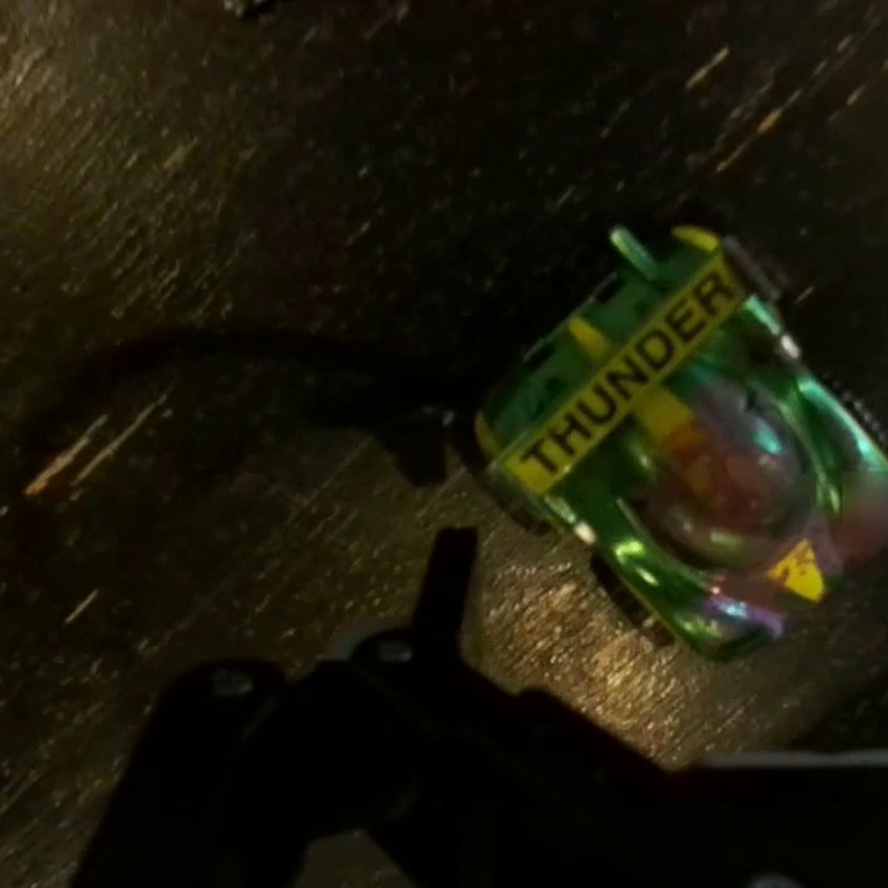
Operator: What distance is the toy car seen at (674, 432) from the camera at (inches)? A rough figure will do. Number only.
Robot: 6
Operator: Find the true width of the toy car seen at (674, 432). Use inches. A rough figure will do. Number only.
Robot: 3
